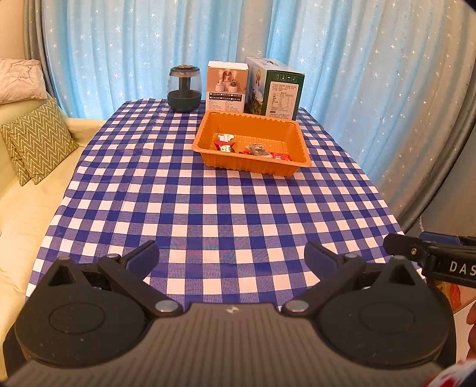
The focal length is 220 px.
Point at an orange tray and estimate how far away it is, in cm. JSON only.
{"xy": [281, 136], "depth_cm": 64.5}
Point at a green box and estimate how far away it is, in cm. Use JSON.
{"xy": [275, 86], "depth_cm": 61.5}
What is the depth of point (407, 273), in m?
0.064
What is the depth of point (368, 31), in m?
0.638
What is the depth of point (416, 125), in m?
0.881
